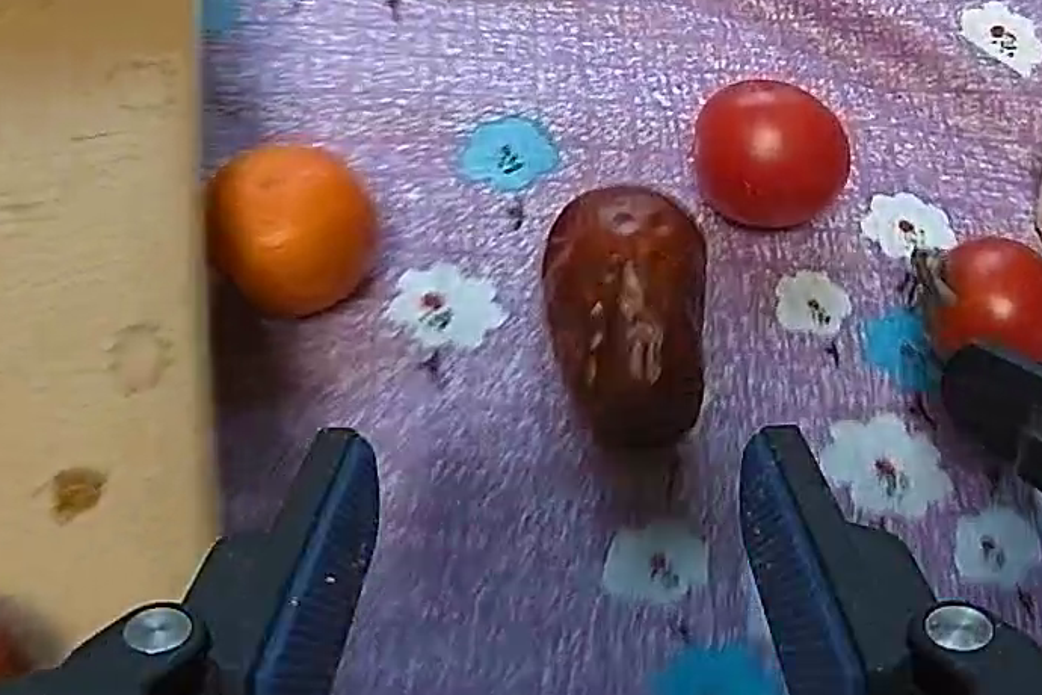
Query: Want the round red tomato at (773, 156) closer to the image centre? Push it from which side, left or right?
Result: right
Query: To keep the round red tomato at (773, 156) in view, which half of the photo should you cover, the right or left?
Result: left
